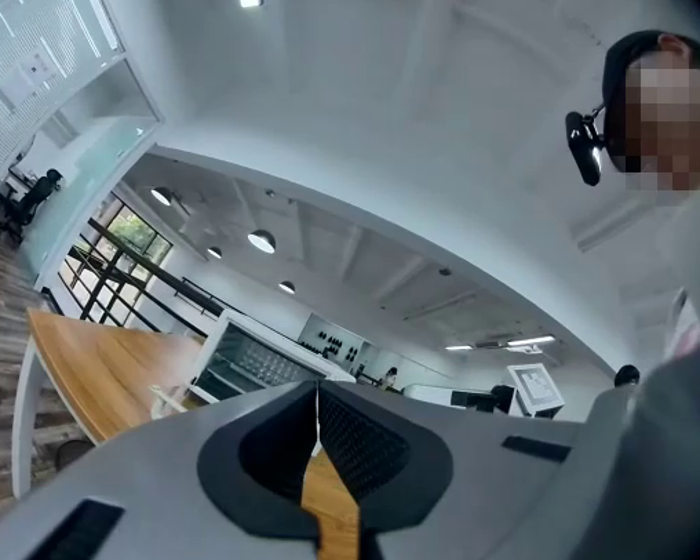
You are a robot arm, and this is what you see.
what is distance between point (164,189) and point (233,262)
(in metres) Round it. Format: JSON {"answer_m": 3.7}
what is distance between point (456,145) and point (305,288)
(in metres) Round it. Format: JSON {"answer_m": 6.0}
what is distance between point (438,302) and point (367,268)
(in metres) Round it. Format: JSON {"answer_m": 2.2}
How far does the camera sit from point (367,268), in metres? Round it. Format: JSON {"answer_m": 5.7}
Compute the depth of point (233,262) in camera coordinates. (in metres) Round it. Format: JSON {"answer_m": 6.6}
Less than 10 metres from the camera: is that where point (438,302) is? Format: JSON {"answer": true}
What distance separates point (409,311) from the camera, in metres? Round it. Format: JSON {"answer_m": 6.8}
